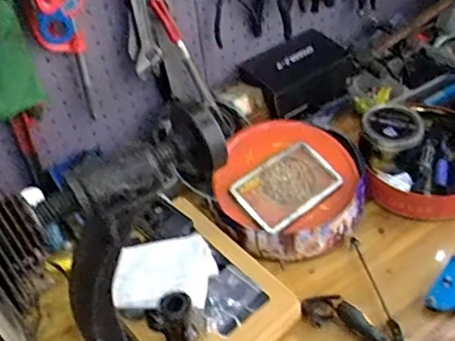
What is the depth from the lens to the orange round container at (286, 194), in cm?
98.8
